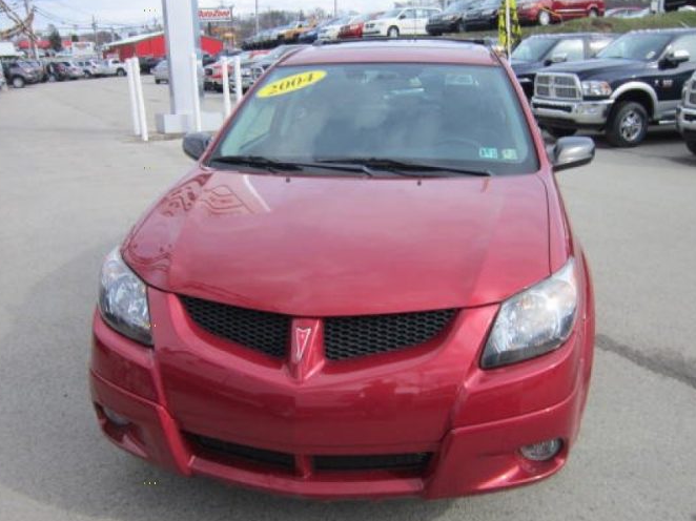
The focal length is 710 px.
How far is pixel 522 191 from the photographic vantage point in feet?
10.1

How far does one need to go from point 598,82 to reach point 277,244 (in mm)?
11019

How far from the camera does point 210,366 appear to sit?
232 centimetres

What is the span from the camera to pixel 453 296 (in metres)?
2.34

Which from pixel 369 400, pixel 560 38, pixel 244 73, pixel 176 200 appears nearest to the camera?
pixel 369 400

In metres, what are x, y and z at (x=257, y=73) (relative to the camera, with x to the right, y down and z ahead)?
(-3.33, -6.86, 25.99)

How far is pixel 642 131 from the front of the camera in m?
12.9

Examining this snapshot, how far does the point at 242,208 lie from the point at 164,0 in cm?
1334

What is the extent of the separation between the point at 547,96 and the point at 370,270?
38.5ft

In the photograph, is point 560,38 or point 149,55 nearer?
point 560,38

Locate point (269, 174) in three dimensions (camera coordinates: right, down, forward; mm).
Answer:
(-373, -408, 3378)

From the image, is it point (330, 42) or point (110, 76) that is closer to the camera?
point (330, 42)

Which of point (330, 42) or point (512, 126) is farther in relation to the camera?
point (330, 42)

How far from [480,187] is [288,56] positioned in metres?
1.98

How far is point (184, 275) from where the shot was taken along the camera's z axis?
2.53 metres

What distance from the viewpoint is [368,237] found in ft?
8.70

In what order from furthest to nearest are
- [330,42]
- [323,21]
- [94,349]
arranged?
[323,21]
[330,42]
[94,349]

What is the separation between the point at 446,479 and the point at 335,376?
1.64 ft

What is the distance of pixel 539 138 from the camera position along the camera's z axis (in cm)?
364

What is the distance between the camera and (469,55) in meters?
4.35

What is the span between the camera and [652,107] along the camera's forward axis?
12725 mm

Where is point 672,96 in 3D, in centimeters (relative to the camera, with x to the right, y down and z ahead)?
(584, -296, 1272)

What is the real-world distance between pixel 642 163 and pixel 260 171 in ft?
30.2
